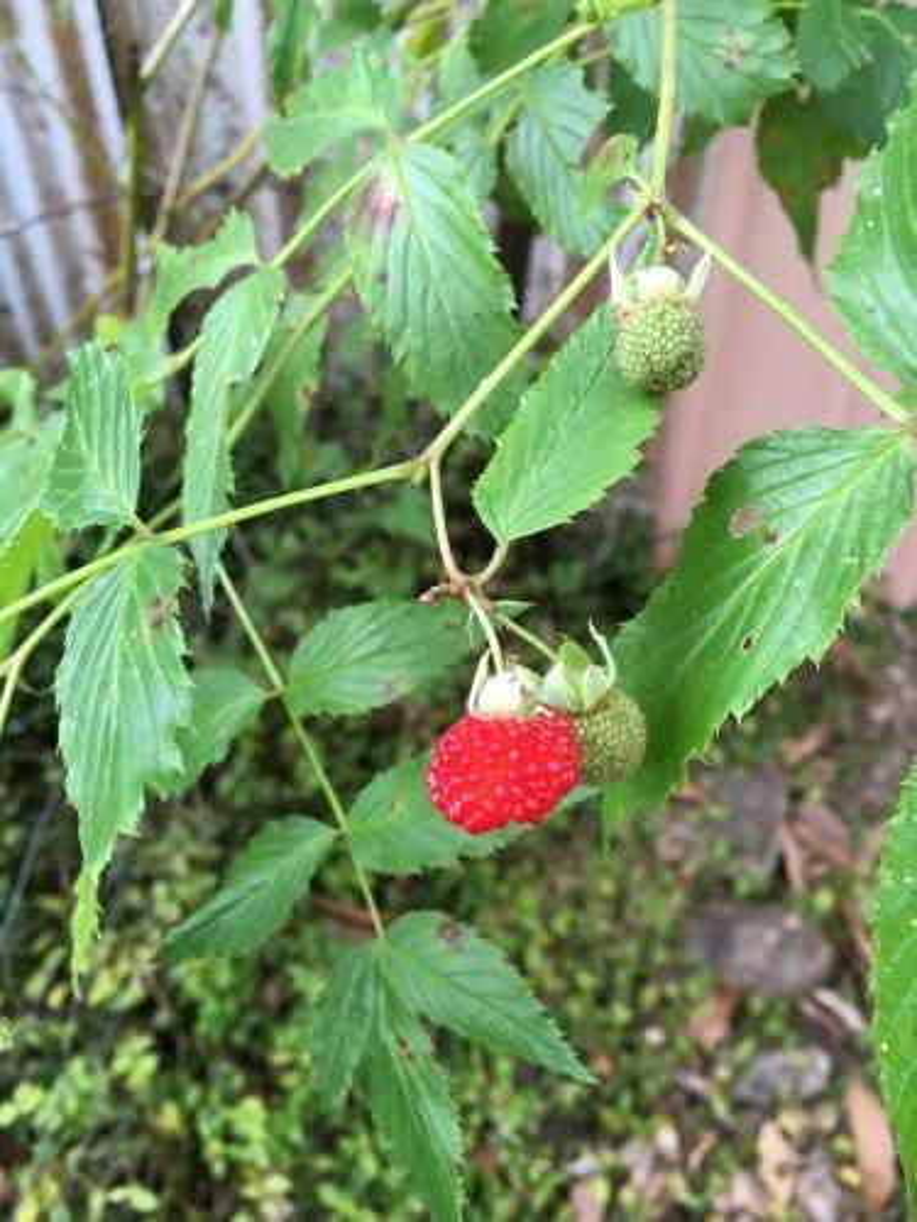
What's the real length of the serrated green leaf at 118,709, longest dimension in cm? Roughly is fine. Tell me briefly.
Answer:
Probably 6 cm.
how long the red raspberry in real life
(Unit: cm) Roughly is fine. Tell me briefly.
Answer:
About 2 cm, I think.
What's the serrated green leaf at 118,709's width in cm? Roughly is fine. Tell me briefly.
Answer:
Roughly 2 cm.
